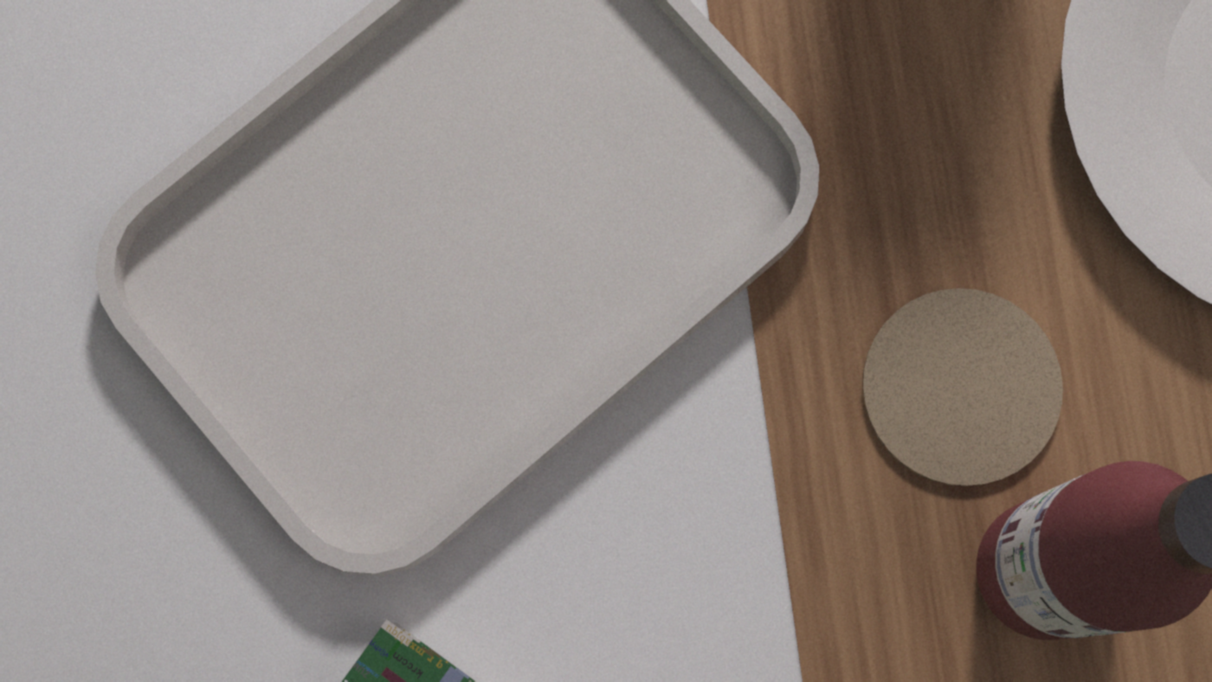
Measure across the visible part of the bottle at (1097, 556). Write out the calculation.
Real size ≈ 5.9 cm
Edges: (1088, 473), (1106, 634)
Size in pixels = √((1106 - 1088)² + (634 - 473)²) = 162 px
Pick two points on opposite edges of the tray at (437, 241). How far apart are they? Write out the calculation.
Real size ≈ 28.3 cm
Edges: (208, 438), (702, 15)
Size in pixels = √((702 - 208)² + (438 - 15)²) = 650 px
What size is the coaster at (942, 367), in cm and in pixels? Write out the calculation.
Real size ≈ 8.6 cm
Edges: (891, 316), (1033, 458)
Size in pixels = √((1033 - 891)² + (458 - 316)²) = 201 px
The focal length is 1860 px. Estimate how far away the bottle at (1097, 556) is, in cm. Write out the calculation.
Distance = focal length × real size / size in pixels = 1860 × 5.9 / 162 = 67.7 cm
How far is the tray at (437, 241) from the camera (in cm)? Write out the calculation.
Distance = focal length × real size / size in pixels = 1860 × 28.3 / 650 = 81.0 cm
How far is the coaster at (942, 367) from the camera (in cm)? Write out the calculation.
Distance = focal length × real size / size in pixels = 1860 × 8.6 / 201 = 79.6 cm
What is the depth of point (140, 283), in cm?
81.5
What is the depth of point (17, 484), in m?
0.803
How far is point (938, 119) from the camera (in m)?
0.833
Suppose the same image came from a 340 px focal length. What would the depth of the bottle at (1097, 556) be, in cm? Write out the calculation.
Distance = focal length × real size / size in pixels = 340 × 5.9 / 162 = 12.4 cm
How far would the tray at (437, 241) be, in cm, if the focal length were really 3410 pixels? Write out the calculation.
Distance = focal length × real size / size in pixels = 3410 × 28.3 / 650 = 148.5 cm
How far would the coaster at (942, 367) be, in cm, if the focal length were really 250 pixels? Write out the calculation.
Distance = focal length × real size / size in pixels = 250 × 8.6 / 201 = 10.7 cm
